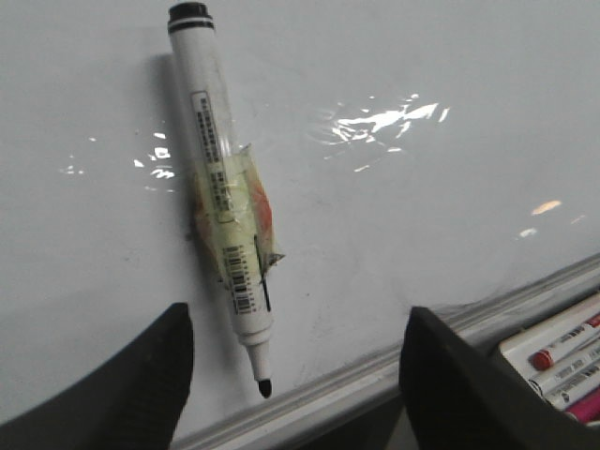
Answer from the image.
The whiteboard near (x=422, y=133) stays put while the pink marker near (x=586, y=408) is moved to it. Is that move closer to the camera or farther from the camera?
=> Closer
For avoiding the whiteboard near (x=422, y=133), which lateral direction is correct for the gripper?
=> Left
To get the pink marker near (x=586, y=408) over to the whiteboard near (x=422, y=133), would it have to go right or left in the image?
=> Left
